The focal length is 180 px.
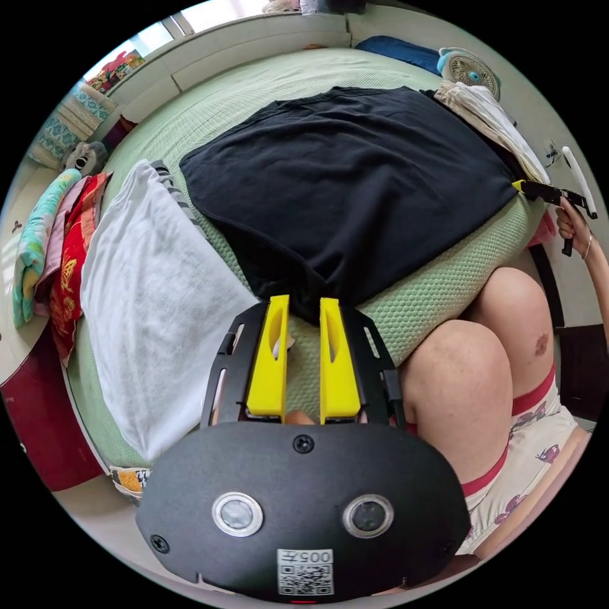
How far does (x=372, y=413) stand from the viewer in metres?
0.061

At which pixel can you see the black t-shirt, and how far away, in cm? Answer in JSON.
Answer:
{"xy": [342, 190], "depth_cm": 19.0}

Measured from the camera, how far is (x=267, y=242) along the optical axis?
17.8 centimetres

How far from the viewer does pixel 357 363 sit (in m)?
0.080

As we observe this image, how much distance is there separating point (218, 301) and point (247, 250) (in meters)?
0.070

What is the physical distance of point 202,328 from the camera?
0.517ft

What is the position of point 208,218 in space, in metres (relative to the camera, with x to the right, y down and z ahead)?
(-0.129, -0.117, 0.193)

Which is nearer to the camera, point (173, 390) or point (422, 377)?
point (173, 390)

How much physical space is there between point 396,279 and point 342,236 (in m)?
0.077

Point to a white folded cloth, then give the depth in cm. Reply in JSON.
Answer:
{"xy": [158, 298], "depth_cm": 15.0}

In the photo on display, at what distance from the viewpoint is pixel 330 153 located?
194 millimetres

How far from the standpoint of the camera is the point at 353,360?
0.082m

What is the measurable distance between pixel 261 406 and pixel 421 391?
0.690 ft

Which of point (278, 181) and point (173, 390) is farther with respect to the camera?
point (278, 181)

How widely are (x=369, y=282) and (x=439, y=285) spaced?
95 millimetres

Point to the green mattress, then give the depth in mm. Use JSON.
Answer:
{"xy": [437, 298], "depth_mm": 182}

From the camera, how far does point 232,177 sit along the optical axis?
19.5 cm

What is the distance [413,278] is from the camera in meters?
0.183

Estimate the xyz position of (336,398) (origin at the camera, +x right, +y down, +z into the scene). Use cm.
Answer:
(1.2, 3.7, 6.7)
